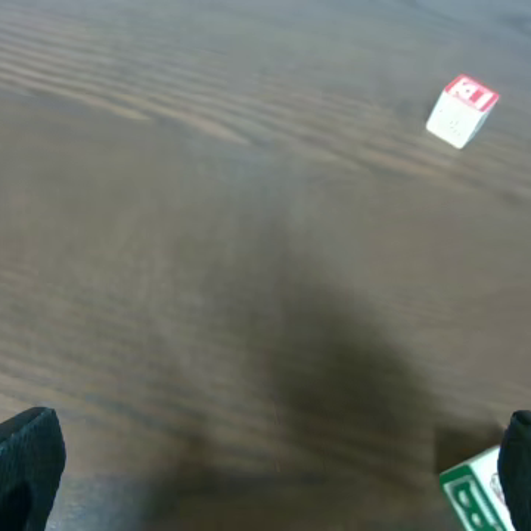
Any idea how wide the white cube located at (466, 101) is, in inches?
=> 1.2
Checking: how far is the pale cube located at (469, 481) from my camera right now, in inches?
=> 6.9
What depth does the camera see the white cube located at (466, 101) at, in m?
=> 0.304
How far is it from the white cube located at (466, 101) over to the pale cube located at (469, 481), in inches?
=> 9.1
